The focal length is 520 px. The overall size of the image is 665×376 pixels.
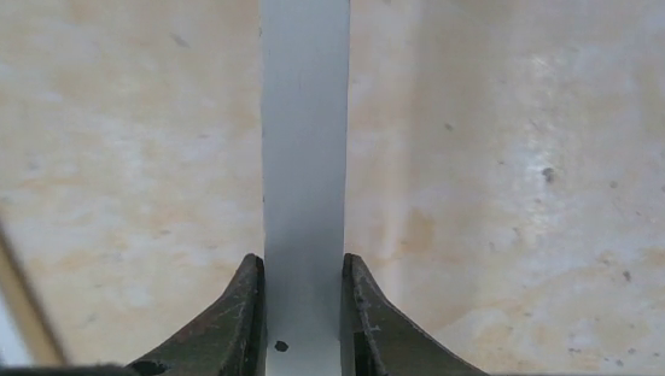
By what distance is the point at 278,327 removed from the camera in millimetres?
91

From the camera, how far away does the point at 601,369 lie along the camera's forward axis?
23.2 cm

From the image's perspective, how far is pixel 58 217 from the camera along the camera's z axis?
239 mm

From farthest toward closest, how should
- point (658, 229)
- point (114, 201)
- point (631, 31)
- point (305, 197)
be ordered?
point (114, 201), point (658, 229), point (631, 31), point (305, 197)

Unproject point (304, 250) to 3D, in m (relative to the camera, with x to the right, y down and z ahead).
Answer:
(-0.006, 0.014, 0.117)

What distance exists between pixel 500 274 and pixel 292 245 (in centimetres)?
13.6

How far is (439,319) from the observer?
233 millimetres

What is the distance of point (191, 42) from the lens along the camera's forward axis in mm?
208

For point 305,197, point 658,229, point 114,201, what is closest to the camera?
point 305,197

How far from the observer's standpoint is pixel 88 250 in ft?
0.794

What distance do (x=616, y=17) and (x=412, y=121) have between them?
0.268ft

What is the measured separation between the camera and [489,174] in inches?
8.32

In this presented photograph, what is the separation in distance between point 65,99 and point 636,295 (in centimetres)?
25.6

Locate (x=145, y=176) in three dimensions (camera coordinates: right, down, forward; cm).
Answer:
(-8.2, -0.5, 22.8)

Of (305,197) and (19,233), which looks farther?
(19,233)

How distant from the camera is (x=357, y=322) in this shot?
0.313 feet

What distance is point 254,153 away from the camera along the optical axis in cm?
21.9

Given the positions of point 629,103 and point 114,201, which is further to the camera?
point 114,201

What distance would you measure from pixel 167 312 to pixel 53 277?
0.058 metres

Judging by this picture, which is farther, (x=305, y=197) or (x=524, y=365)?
(x=524, y=365)

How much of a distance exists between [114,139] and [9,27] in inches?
2.45

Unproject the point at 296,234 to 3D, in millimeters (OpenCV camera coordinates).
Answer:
(-8, 10, 116)

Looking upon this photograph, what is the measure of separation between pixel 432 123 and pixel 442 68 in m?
0.022
